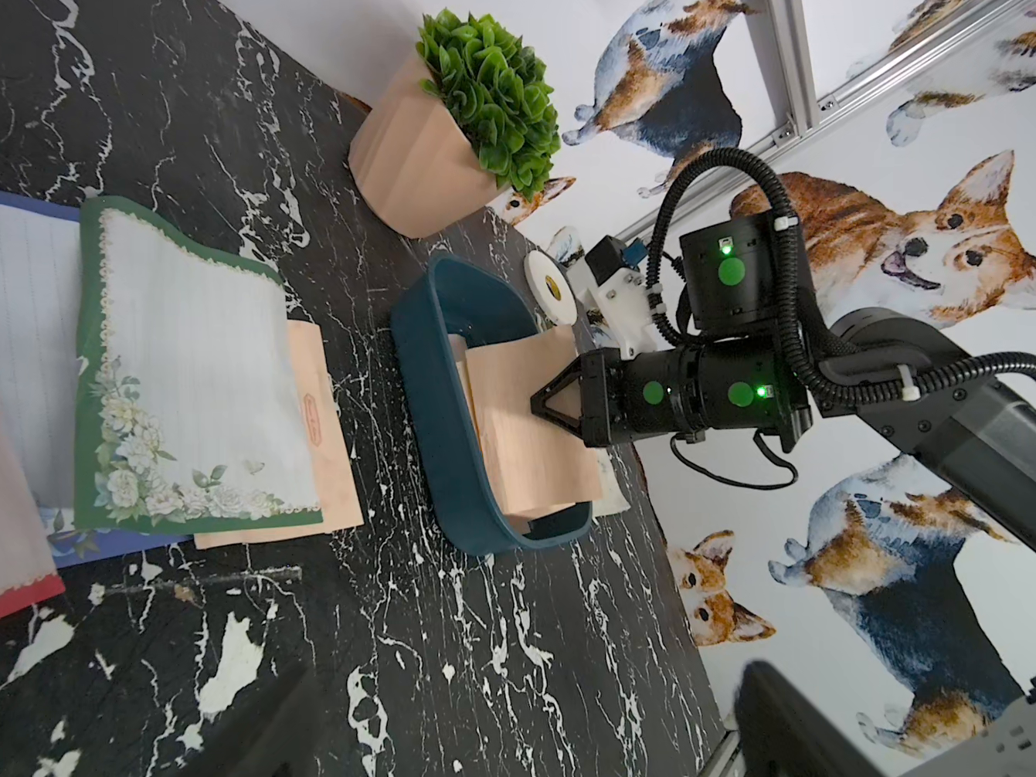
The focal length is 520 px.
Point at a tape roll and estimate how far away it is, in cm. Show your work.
Location: (549, 283)
Edge pixels: (531, 251), (568, 324)
Apparent span = √((568 - 531)² + (324 - 251)²) = 82 px
Real span ≈ 11.7 cm
Distance from the camera = focal length × real span / apparent span = 520 × 11.7 / 82 = 74.2 cm
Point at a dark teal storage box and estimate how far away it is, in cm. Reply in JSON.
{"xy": [467, 303], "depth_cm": 50.6}
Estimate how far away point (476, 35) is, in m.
0.404
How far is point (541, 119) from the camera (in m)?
0.426
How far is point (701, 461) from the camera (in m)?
0.814
